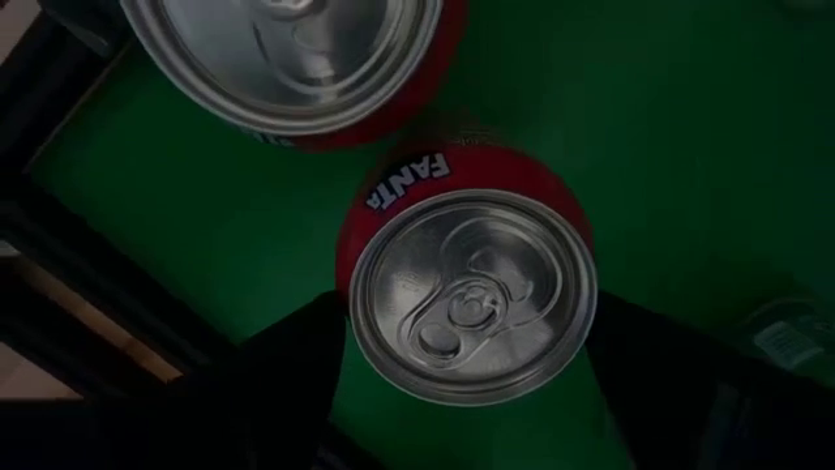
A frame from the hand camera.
If I'm looking through this camera, how far away is the red Fanta can located at (466, 282)?
(A) 3 centimeters
(B) 5 centimeters
(C) 9 centimeters
(C) 9 centimeters
